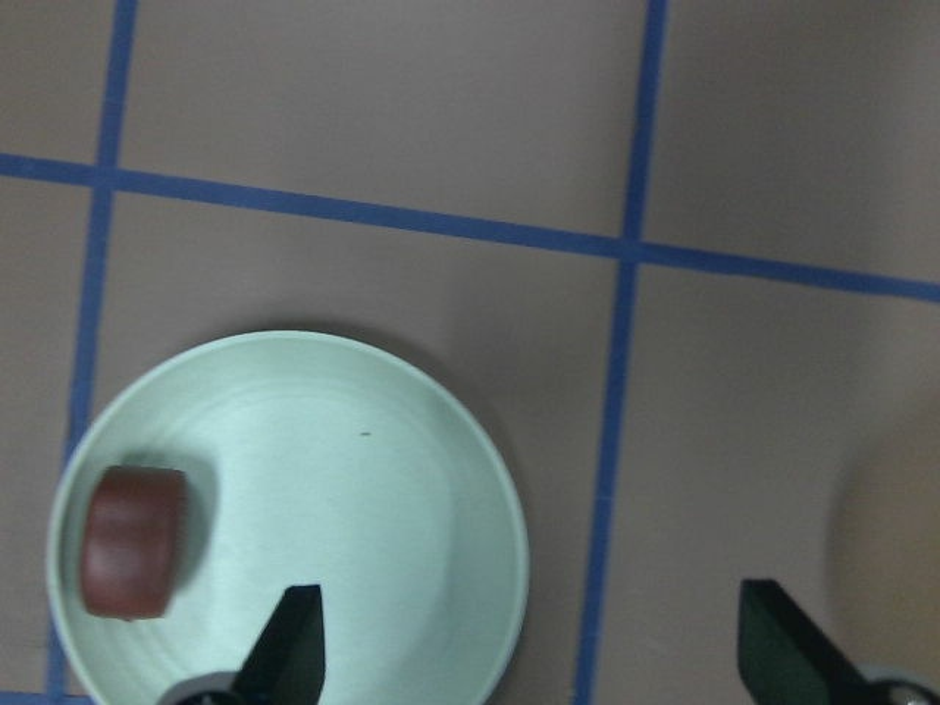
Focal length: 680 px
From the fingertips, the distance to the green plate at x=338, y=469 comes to 6.6 inches.
